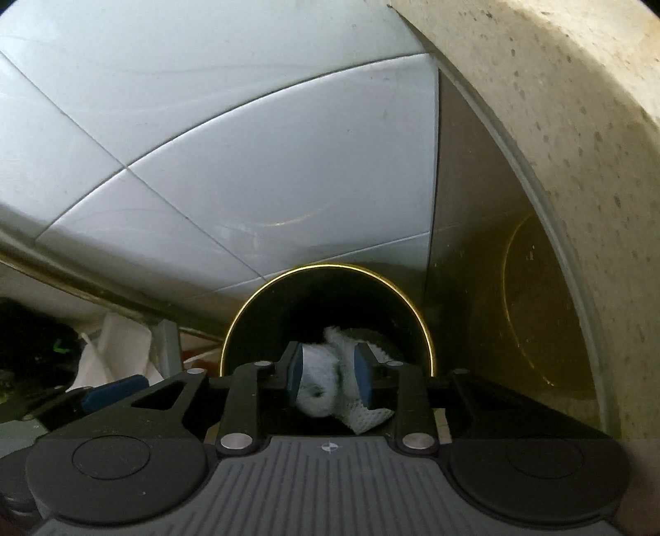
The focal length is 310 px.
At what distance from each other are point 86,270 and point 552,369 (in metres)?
0.44

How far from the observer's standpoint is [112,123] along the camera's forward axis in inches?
5.57

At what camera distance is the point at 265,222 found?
0.935 ft

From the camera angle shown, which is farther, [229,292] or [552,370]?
[229,292]

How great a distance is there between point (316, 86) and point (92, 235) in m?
0.25

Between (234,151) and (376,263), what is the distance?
0.877 ft

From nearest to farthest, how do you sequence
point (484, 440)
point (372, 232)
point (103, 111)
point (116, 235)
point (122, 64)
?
point (484, 440) < point (122, 64) < point (103, 111) < point (116, 235) < point (372, 232)

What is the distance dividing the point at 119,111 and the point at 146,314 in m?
0.34

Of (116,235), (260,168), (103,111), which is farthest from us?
(116,235)

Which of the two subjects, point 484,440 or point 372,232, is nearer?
point 484,440

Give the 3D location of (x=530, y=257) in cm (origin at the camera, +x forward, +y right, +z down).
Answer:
(12.1, 9.0, -0.9)

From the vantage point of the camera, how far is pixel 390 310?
35.7 centimetres

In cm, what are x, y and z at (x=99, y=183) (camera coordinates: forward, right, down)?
(18.4, -18.2, -7.3)

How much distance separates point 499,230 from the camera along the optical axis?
0.15m

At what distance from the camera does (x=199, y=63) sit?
0.413 feet

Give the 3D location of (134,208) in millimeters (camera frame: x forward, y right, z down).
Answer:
(222, -170, -58)

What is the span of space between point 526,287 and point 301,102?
0.16 m

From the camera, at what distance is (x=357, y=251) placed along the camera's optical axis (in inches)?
14.81

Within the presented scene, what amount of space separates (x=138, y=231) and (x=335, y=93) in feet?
0.72

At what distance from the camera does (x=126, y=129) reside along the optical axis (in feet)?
0.49

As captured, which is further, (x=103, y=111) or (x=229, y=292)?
(x=229, y=292)

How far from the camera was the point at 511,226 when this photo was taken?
5.30 inches

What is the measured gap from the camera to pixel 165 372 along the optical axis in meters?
0.37
